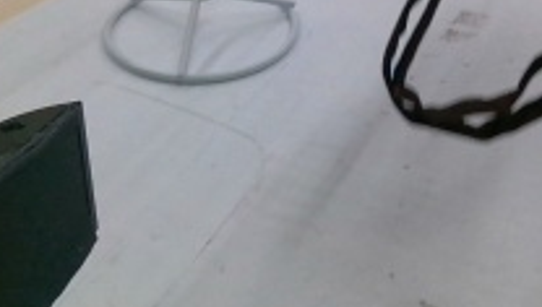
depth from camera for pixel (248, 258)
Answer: ~260 mm
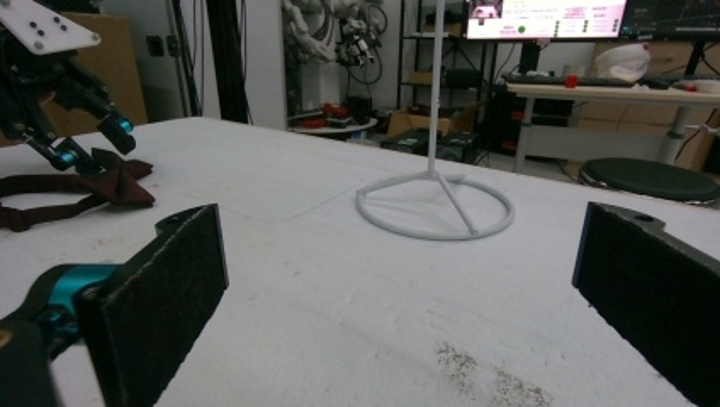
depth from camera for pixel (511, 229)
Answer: ~290 mm
